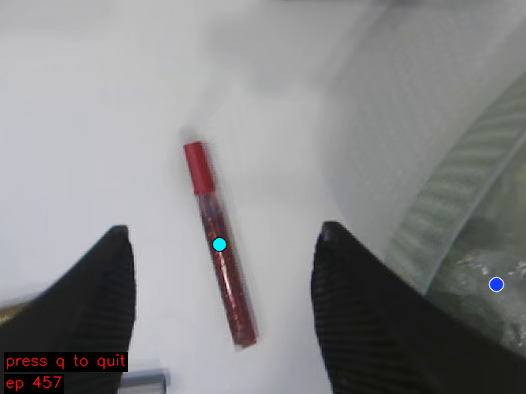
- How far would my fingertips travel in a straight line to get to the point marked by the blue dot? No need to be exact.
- 22 centimeters
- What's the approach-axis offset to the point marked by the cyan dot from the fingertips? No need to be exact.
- 15 centimeters
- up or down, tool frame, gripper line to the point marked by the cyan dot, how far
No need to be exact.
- down: 11 centimeters
